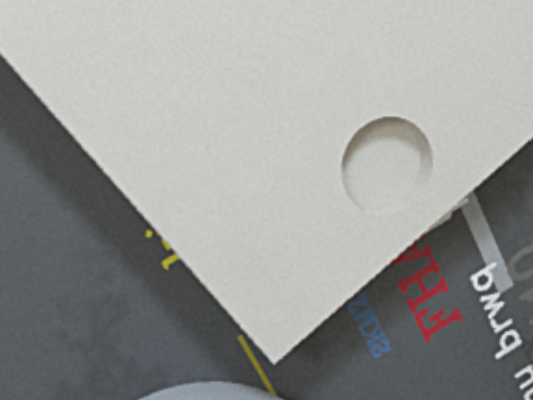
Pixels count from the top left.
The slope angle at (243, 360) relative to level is 0 degrees.
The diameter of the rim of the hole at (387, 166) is 2.7 centimetres.
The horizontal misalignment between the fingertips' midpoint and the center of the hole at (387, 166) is 9.1 centimetres.
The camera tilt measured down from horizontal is 70 degrees.
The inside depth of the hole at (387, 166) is 0.7 centimetres.
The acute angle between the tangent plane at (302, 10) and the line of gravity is 90 degrees.
